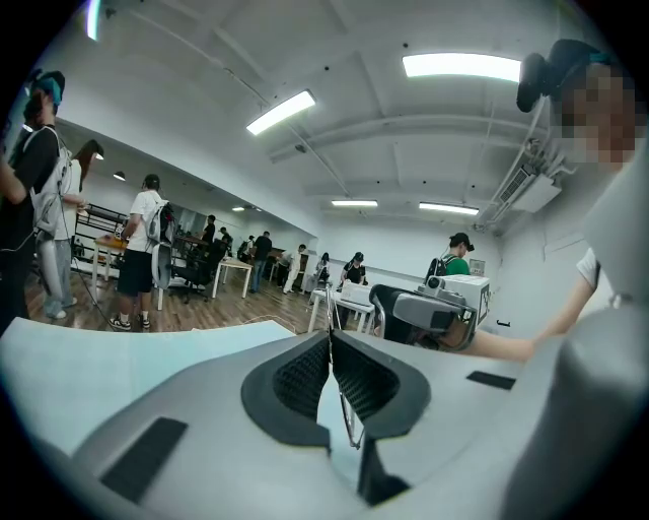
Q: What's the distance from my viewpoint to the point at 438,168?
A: 2.37 m.
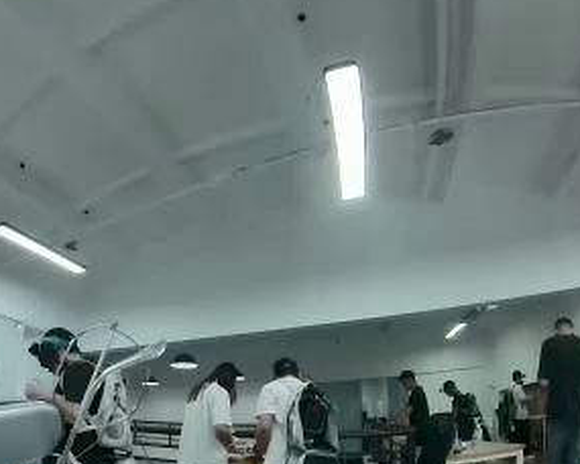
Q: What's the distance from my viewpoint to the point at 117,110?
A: 2.64 m.
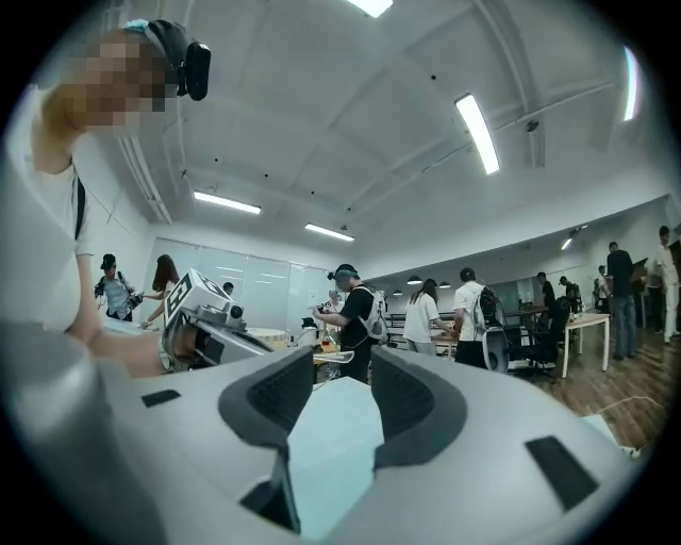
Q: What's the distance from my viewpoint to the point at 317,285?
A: 4.50 m.
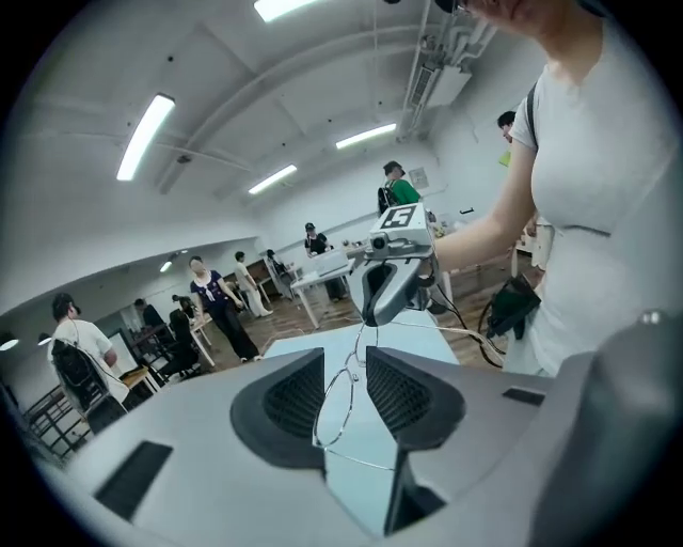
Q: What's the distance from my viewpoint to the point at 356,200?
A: 4.05 m.
